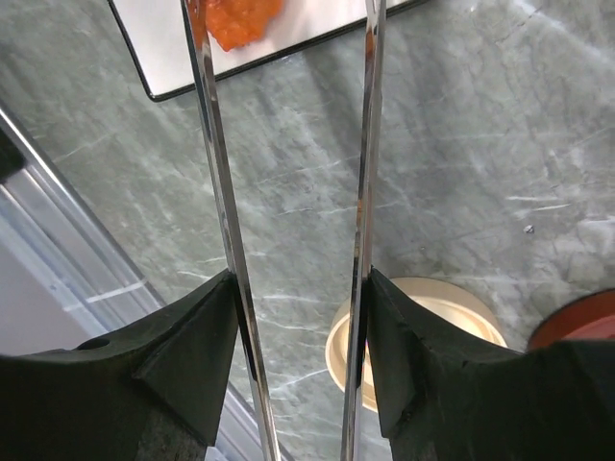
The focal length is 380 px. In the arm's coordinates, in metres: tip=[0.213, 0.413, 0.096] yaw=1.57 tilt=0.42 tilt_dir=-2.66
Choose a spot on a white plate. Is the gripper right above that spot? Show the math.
White plate: at (150, 23)
Spot straight below the gripper: (334, 193)
Gap right in the picture ≈ -0.083 m
Gap up in the picture ≈ 0.087 m
Picture right, in the arm's axes = (cos(yaw), sin(yaw)) = (cos(1.57), sin(1.57)) = (0.001, 1.000)
Picture up, in the arm's axes = (-sin(yaw), cos(yaw)) = (-1.000, 0.001)
Move = gap right · picture right + gap up · picture up = -0.083 · (0.001, 1.000) + 0.087 · (-1.000, 0.001) = (-0.087, -0.083) m
Goal = tip + move = (0.213, 0.413) + (-0.087, -0.083) = (0.126, 0.330) m
Length of the move = √((-0.087)² + (-0.083)²) = 0.120 m
Lined up (within 0.02 m)? 0.120 ≥ 0.02, so no
